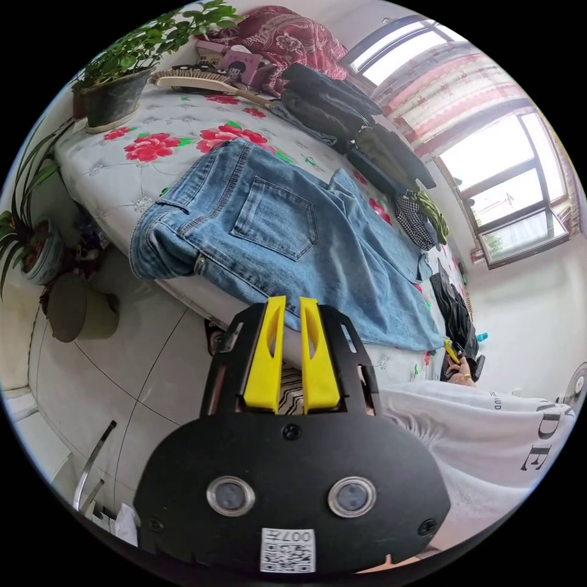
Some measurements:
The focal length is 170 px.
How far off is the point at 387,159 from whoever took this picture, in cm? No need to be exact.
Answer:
52 centimetres
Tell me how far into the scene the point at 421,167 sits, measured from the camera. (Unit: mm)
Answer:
453 millimetres
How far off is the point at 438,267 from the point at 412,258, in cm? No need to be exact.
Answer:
53 centimetres
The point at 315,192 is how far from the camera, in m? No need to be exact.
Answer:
0.31 metres
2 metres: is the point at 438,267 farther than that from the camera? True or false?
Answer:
False
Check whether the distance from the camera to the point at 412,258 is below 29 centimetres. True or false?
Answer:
False
